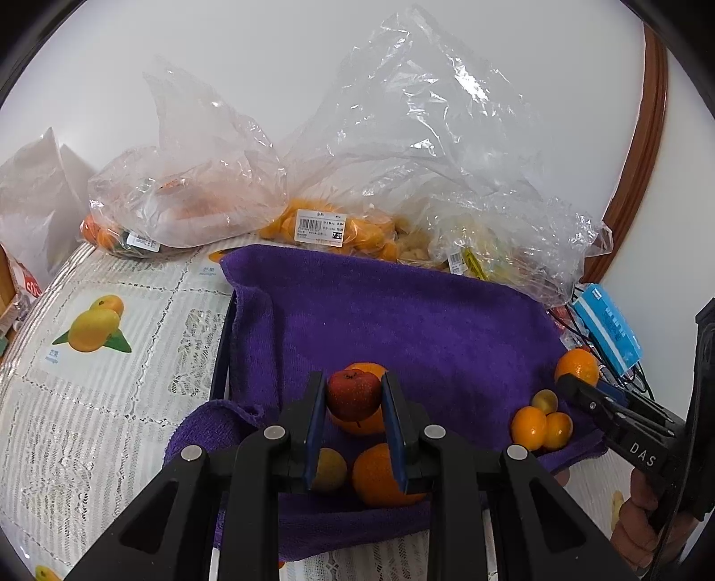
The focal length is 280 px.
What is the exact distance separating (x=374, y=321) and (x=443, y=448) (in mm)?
172

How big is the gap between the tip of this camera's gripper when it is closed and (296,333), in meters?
0.088

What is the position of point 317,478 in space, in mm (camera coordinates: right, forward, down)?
(-17, 115, 82)

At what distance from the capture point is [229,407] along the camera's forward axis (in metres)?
0.116

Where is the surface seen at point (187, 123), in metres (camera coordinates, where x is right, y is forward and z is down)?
(-0.124, 0.142, -0.141)

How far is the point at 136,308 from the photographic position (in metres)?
0.177

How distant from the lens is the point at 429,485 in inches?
2.58

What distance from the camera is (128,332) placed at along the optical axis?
15.9 cm

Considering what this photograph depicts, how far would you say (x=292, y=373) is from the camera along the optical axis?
0.582 feet

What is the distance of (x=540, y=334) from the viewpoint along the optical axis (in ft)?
0.878

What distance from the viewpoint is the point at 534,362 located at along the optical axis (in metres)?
0.251

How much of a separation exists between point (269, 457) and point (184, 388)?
0.388ft

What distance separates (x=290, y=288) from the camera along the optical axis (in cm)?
22.7

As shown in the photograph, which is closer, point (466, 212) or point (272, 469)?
point (272, 469)

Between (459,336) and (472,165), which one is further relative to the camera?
(459,336)

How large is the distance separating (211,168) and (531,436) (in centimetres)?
31.1

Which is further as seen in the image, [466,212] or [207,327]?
[466,212]

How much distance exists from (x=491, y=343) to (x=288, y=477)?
25.4 centimetres

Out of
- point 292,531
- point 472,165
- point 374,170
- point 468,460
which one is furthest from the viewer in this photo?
point 374,170

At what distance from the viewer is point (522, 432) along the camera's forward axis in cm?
16.3

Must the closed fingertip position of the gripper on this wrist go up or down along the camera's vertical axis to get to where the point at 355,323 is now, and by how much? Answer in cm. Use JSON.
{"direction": "up", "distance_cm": 2.4}

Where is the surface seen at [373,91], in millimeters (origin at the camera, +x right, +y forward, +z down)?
(14, 141, -147)

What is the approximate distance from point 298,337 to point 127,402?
0.136m

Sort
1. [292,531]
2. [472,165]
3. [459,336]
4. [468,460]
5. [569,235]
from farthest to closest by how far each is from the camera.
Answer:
[459,336] → [569,235] → [472,165] → [292,531] → [468,460]

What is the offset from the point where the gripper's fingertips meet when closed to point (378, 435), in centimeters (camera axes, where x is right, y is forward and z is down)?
(1.6, 2.7, 4.3)

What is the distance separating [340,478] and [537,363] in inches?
9.74

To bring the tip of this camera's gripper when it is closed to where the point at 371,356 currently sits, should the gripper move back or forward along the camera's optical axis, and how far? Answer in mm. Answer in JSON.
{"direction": "forward", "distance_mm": 76}
